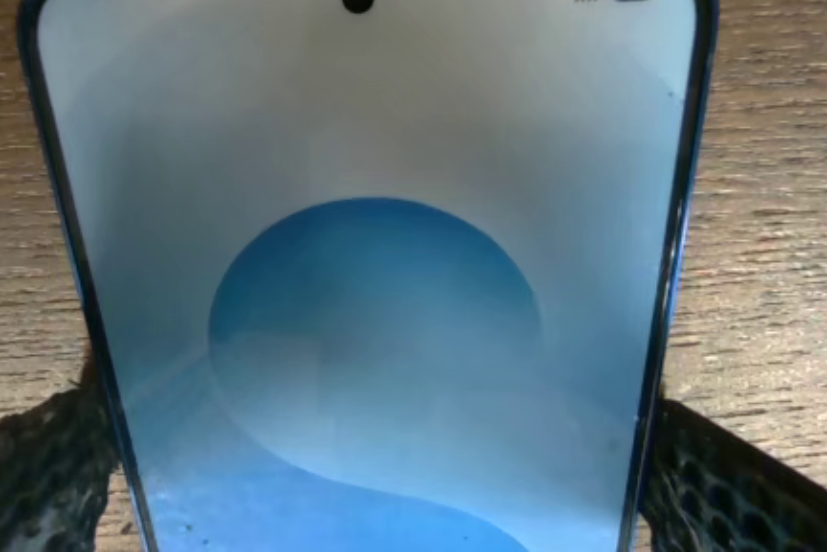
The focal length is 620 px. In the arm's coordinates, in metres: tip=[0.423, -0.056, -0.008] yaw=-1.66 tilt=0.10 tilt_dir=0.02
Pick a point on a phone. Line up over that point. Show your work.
Phone: at (372, 129)
Where the gripper would land: (377, 428)
Error right in the image ≈ -0.001 m
Error up in the image ≈ 0.049 m
Image right, in the arm's axes = (cos(yaw), sin(yaw)) = (cos(-1.66), sin(-1.66)) = (-0.089, -0.996)
Image up, in the arm's axes = (-sin(yaw), cos(yaw)) = (0.996, -0.089)
Move = error right × image right + error up × image up = -0.001 × (-0.089, -0.996) + 0.049 × (0.996, -0.089) = (0.049, -0.003) m
Goal = tip + move = (0.423, -0.056) + (0.049, -0.003) = (0.472, -0.059) m
Length of the move = √(0.049² + (-0.003)²) = 0.049 m
Lined up before moving (within 0.02 m)? 0.049 ≥ 0.02, so no
